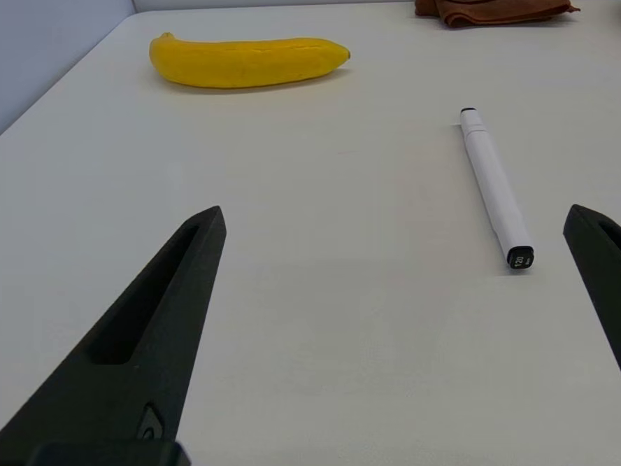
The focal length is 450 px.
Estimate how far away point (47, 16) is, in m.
0.42
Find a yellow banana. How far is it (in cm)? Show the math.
Pixel: (268, 61)
Edges: (150, 59), (339, 65)
Apparent size = √((339 - 150)² + (65 - 59)²) = 189 px
Physical size ≈ 17.0 cm
Distance from the camera = focal length × physical size / apparent size = 450 × 17.0 / 189 = 40.5 cm
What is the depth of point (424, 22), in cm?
51.9
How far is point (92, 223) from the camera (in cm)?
26.9
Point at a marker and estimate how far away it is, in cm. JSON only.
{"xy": [501, 205], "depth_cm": 25.5}
